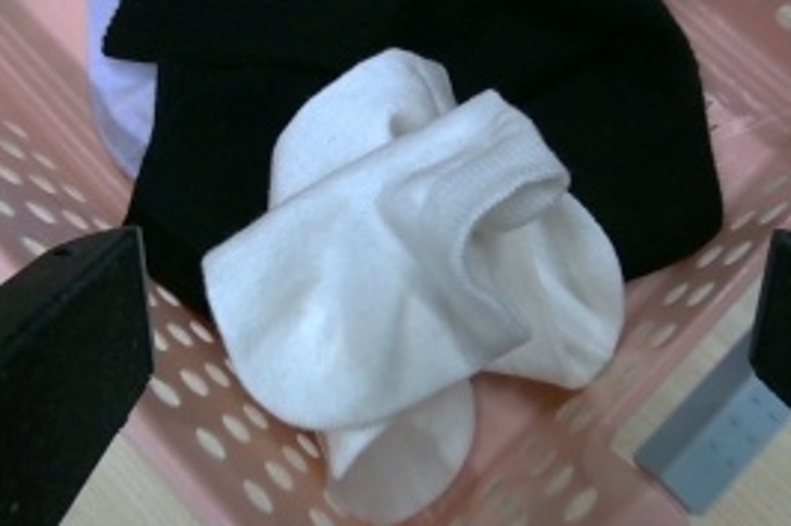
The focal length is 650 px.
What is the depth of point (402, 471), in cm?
18.2
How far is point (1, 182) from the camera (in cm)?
16.1
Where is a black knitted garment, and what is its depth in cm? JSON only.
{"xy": [391, 19], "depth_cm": 19.2}
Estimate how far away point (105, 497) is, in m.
0.20
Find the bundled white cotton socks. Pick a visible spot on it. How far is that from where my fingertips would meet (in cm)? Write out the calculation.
Where the fingertips would meet: at (445, 248), depth ≈ 11.2 cm
Bundled white cotton socks: at (429, 257), depth ≈ 14.7 cm
Forward = object depth − fingertip depth = 14.7 − 11.2 = 3.5 cm
Right of the fingertips ≈ -0.1 cm
Down from the fingertips ≈ 0.4 cm
Total distance = √(forward² + right² + down²) = √(3.5² + (-0.1)² + 0.4²) = 3.5 cm
